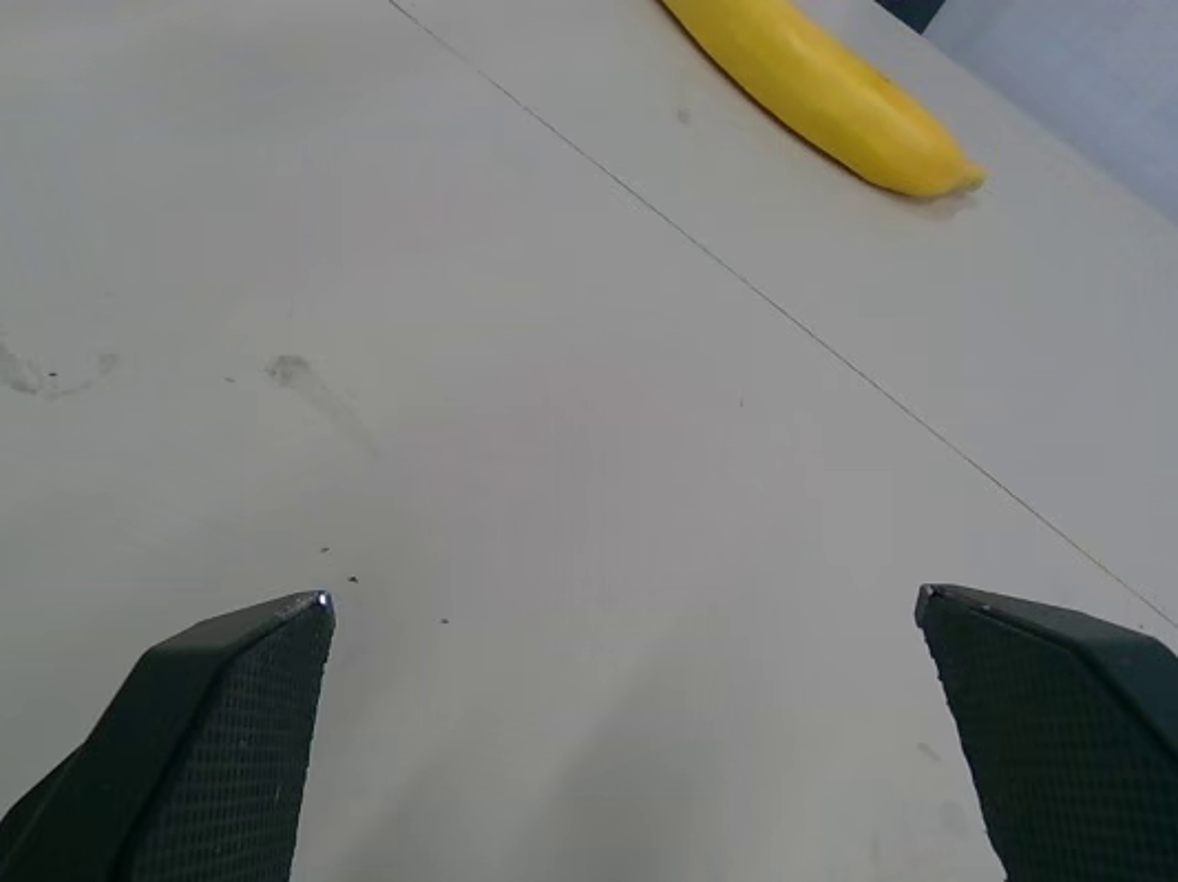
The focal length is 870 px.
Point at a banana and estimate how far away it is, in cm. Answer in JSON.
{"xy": [816, 93], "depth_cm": 34.8}
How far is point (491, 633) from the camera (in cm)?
16.1
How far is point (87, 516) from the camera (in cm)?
14.2
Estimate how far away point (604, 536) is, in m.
0.186
